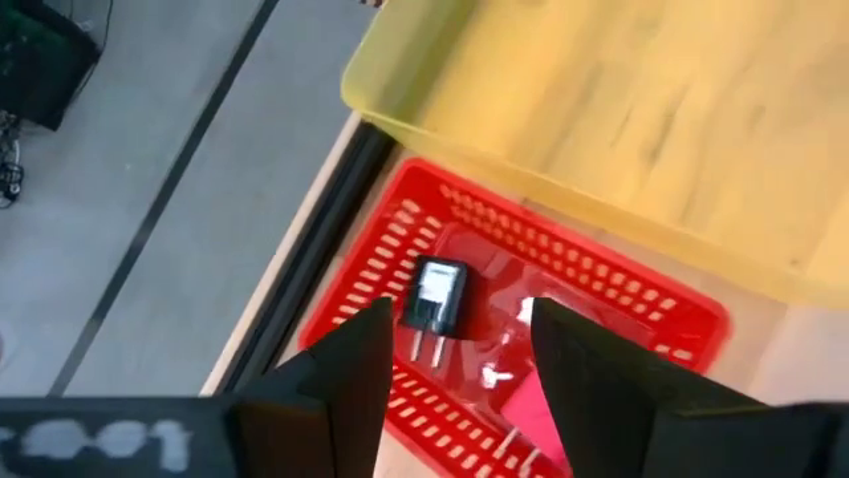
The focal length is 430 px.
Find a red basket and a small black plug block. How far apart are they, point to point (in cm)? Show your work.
Red basket: pixel (584, 252), depth ≈ 17.6 cm
Small black plug block: pixel (437, 295), depth ≈ 21.4 cm
Offset in the image plane ≈ 6.3 cm
Depth offset = 21.4 - 17.6 = 3.8 cm
Distance = √(offset in the image plane² + depth offset²) = √(6.3² + 3.8²) = 7.4 cm
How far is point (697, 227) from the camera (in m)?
0.210
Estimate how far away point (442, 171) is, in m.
0.204
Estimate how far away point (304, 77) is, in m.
1.515
